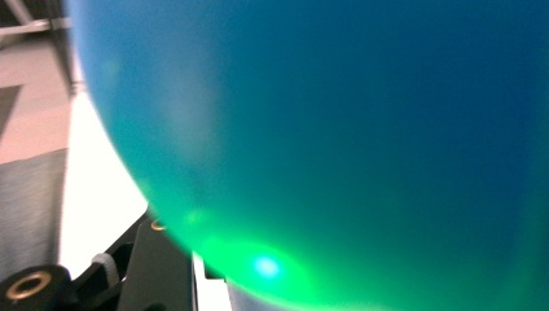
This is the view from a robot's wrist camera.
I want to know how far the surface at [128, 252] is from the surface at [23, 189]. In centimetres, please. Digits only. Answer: 37.6
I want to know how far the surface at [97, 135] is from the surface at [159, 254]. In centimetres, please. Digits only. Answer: 30.8
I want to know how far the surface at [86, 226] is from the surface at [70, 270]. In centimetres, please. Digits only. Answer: 3.8
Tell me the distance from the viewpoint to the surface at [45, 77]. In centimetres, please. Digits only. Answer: 153.1
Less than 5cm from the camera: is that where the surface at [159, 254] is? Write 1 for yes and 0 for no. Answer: 0
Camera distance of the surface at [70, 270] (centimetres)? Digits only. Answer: 22.4
